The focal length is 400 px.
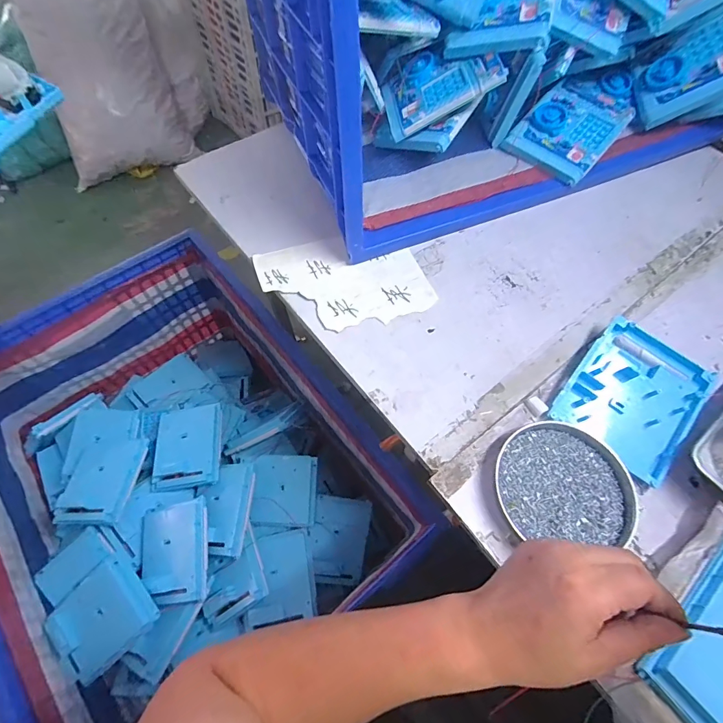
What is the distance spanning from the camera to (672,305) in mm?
535

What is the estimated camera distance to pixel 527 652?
237 millimetres

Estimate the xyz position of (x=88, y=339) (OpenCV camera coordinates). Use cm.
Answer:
(-62.1, -5.0, 91.2)

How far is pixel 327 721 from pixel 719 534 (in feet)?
1.241

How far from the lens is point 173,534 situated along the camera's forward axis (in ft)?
2.330

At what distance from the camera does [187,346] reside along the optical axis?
1.143m

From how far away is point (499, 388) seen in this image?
464 mm

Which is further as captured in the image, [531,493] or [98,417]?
[98,417]

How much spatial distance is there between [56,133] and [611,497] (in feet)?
6.899

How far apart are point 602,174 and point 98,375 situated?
117.5 cm

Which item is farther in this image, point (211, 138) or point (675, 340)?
point (211, 138)

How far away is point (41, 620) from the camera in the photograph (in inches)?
25.80

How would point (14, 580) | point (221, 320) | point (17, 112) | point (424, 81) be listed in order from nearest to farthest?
point (17, 112) < point (424, 81) < point (14, 580) < point (221, 320)

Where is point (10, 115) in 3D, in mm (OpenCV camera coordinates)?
(-335, -234, 382)

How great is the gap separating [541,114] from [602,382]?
0.431 meters

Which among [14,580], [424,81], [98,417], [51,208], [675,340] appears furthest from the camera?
[51,208]

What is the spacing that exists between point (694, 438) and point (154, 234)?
5.115ft

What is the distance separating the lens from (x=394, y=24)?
493mm

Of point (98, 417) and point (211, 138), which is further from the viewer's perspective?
point (211, 138)

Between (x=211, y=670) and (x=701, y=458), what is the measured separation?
49.2 cm

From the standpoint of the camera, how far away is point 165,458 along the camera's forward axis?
77.8 cm

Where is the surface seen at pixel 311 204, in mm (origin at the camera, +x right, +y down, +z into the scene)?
(-74, -232, 595)

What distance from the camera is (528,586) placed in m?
0.247
